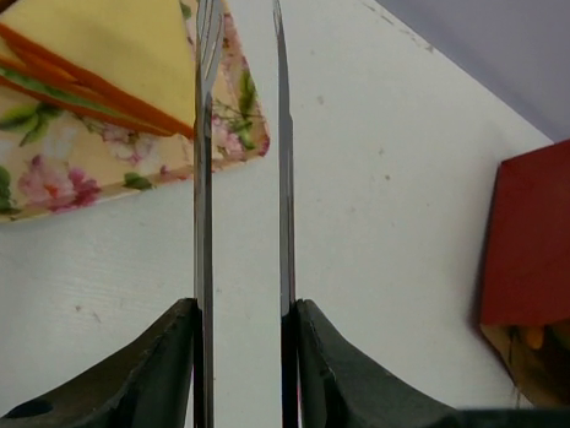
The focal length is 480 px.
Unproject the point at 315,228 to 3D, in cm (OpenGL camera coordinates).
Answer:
(2.6, -1.3, -40.5)

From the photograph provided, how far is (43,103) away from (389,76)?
36.8 centimetres

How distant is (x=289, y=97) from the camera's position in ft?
1.361

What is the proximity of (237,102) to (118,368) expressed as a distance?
1.004ft

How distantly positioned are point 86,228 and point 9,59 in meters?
0.099

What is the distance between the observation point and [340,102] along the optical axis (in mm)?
461

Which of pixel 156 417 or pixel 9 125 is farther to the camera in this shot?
pixel 9 125

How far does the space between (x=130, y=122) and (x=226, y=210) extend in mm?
94

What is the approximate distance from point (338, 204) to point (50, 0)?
0.274 metres

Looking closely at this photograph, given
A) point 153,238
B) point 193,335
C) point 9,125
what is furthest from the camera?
point 153,238

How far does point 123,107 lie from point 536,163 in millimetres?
541

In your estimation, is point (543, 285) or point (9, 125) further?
point (543, 285)

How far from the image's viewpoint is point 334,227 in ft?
1.382

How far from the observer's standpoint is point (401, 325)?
0.456 m

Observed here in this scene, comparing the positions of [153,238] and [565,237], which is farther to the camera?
[565,237]

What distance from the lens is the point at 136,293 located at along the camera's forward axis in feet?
0.957

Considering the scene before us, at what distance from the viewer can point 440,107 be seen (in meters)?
0.590

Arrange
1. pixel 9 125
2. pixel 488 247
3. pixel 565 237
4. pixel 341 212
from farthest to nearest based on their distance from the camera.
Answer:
1. pixel 488 247
2. pixel 565 237
3. pixel 341 212
4. pixel 9 125

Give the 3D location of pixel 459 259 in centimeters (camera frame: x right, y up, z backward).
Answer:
(19.9, -5.2, -54.9)

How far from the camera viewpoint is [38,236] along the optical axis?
0.261m

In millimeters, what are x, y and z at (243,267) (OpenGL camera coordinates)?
(-30, -39, -348)

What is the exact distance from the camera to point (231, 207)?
1.154 ft

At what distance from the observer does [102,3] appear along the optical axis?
9.91 inches
